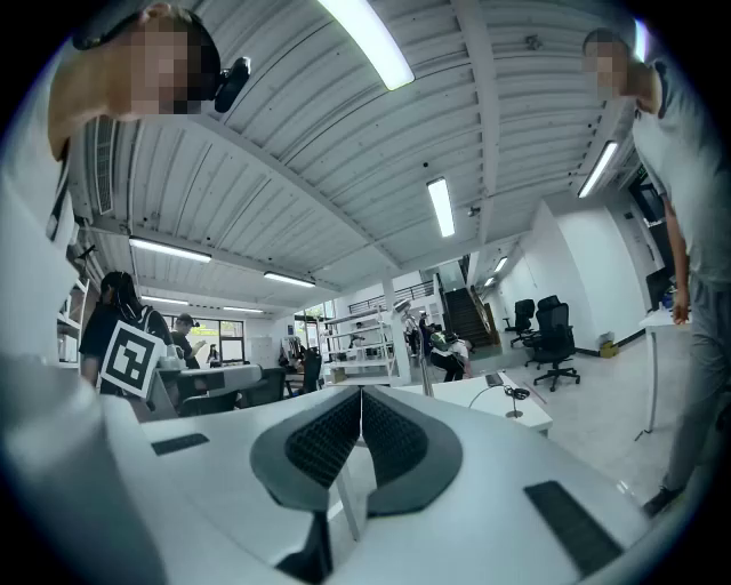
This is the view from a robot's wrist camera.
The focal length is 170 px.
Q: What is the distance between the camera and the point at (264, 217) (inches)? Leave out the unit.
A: 81.9
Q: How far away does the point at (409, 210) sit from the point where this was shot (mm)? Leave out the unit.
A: 2484
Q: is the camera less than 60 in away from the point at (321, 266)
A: no
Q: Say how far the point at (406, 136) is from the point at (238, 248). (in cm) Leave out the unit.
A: 292.0
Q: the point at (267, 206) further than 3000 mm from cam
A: no
